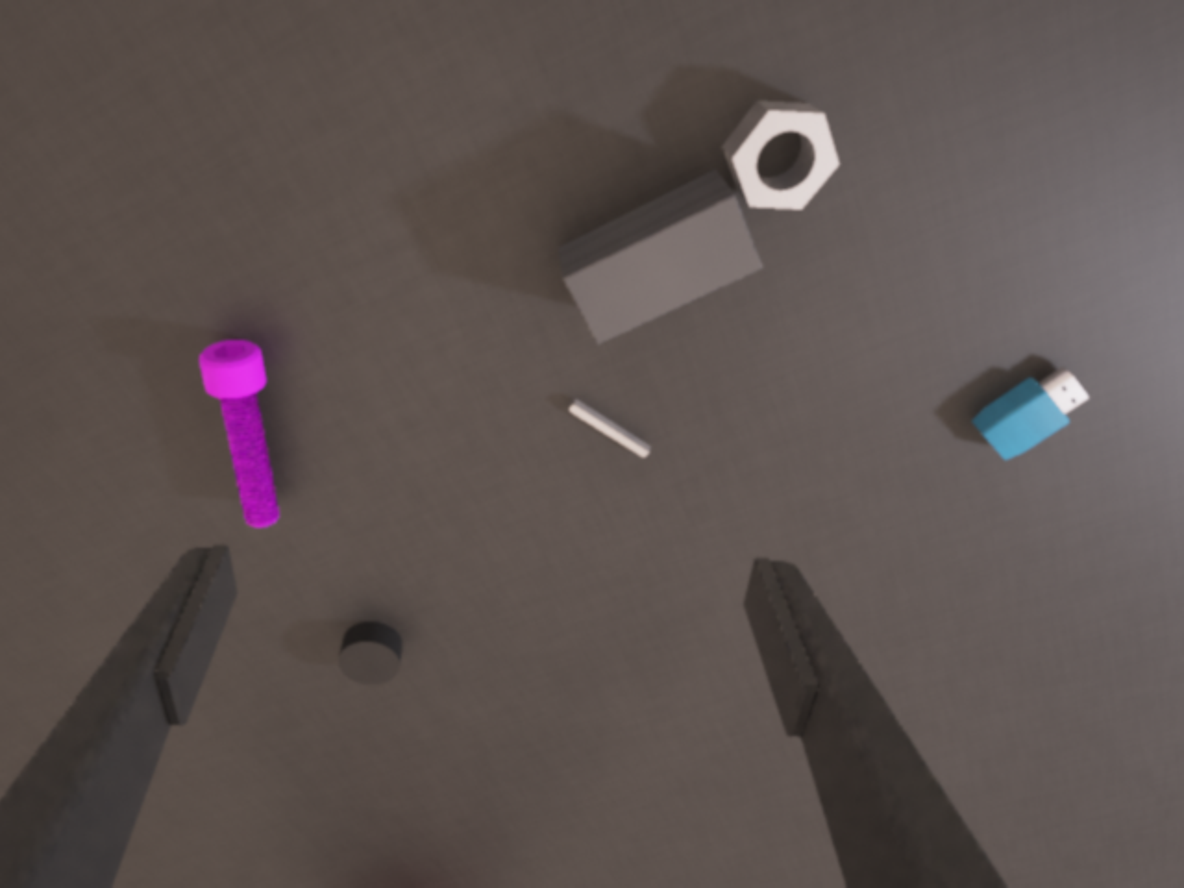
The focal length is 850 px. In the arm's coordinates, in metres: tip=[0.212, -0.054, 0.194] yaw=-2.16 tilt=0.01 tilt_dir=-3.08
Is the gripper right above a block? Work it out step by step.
Block: at (659, 256)
Going straight down, the gripper lands at: (501, 177)
Offset right in the image ≈ 0.044 m
Offset up in the image ≈ -0.013 m
Image right, in the arm's axes = (cos(yaw), sin(yaw)) = (cos(-2.16), sin(-2.16)) = (-0.556, -0.831)
Image up, in the arm's axes = (-sin(yaw), cos(yaw)) = (0.831, -0.556)
Move = offset right × image right + offset up × image up = 0.044 × (-0.556, -0.831) + (-0.013) × (0.831, -0.556) = (-0.035, -0.029) m
Target = tip + move = (0.212, -0.054) + (-0.035, -0.029) = (0.177, -0.083) m
Distance to move = √((-0.035)² + (-0.029)²) = 0.045 m
Lined up (within 0.02 m)? 0.045 ≥ 0.02, so no
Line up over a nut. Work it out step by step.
Nut: at (801, 171)
Going straight down, the gripper lands at: (501, 177)
Offset right in the image ≈ 0.085 m
Offset up in the image ≈ 0.006 m
Image right, in the arm's axes = (cos(yaw), sin(yaw)) = (cos(-2.16), sin(-2.16)) = (-0.556, -0.831)
Image up, in the arm's axes = (-sin(yaw), cos(yaw)) = (0.831, -0.556)
Move = offset right × image right + offset up × image up = 0.085 × (-0.556, -0.831) + 0.006 × (0.831, -0.556) = (-0.042, -0.074) m
Target = tip + move = (0.212, -0.054) + (-0.042, -0.074) = (0.170, -0.128) m
Distance to move = √((-0.042)² + (-0.074)²) = 0.085 m
Lined up already (within 0.02 m)? 0.085 ≥ 0.02, so no
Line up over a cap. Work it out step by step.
Cap: at (370, 653)
Going straight down, the gripper lands at: (501, 177)
Offset right in the image ≈ -0.048 m
Offset up in the image ≈ -0.187 m
Image right, in the arm's axes = (cos(yaw), sin(yaw)) = (cos(-2.16), sin(-2.16)) = (-0.556, -0.831)
Image up, in the arm's axes = (-sin(yaw), cos(yaw)) = (0.831, -0.556)
Move = offset right × image right + offset up × image up = -0.048 × (-0.556, -0.831) + (-0.187) × (0.831, -0.556) = (-0.129, 0.144) m
Target = tip + move = (0.212, -0.054) + (-0.129, 0.144) = (0.083, 0.090) m
Distance to move = √((-0.129)² + 0.144²) = 0.193 m
Lined up already (within 0.02 m)? 0.193 ≥ 0.02, so no
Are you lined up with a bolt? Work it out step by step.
Bolt: at (245, 424)
Going straight down, the gripper lands at: (501, 177)
Offset right in the image ≈ -0.082 m
Offset up in the image ≈ -0.079 m
Image right, in the arm's axes = (cos(yaw), sin(yaw)) = (cos(-2.16), sin(-2.16)) = (-0.556, -0.831)
Image up, in the arm's axes = (-sin(yaw), cos(yaw)) = (0.831, -0.556)
Move = offset right × image right + offset up × image up = -0.082 × (-0.556, -0.831) + (-0.079) × (0.831, -0.556) = (-0.020, 0.112) m
Target = tip + move = (0.212, -0.054) + (-0.020, 0.112) = (0.192, 0.058) m
Distance to move = √((-0.020)² + 0.112²) = 0.114 m
Lined up (within 0.02 m)? 0.114 ≥ 0.02, so no
